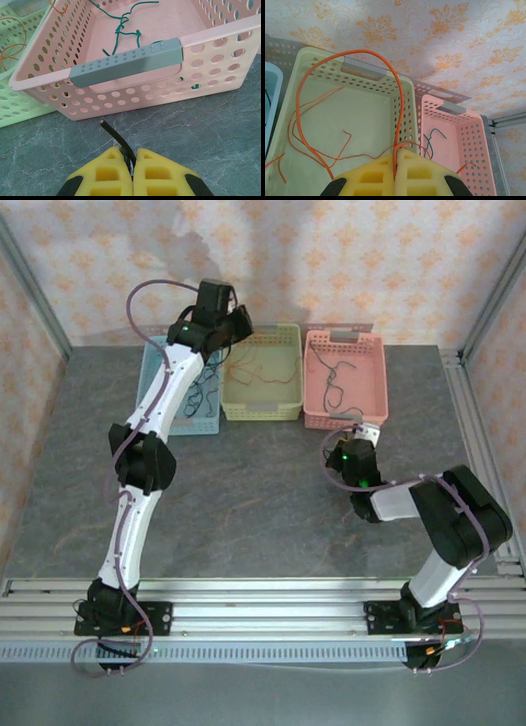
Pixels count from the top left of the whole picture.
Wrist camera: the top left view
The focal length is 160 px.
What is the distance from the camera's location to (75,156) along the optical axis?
0.171 meters

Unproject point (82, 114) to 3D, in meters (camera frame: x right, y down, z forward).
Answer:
(-0.057, 0.020, 0.182)

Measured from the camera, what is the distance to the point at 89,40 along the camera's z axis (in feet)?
0.970

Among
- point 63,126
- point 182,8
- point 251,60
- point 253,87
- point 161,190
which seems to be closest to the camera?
point 161,190

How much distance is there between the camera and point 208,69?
0.417 feet

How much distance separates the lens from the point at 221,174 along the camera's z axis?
12.2 centimetres

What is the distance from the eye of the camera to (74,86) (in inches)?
5.33

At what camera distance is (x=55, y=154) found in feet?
0.593

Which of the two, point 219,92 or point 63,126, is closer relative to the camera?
point 219,92

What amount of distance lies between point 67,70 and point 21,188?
0.146 metres

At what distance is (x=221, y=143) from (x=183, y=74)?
6.7cm

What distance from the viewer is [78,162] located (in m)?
0.166

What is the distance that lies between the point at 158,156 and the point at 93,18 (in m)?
0.336

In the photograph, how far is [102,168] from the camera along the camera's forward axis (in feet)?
0.233

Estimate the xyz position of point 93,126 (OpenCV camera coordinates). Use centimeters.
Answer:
(-4.6, 3.5, 18.7)

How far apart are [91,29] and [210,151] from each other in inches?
11.58
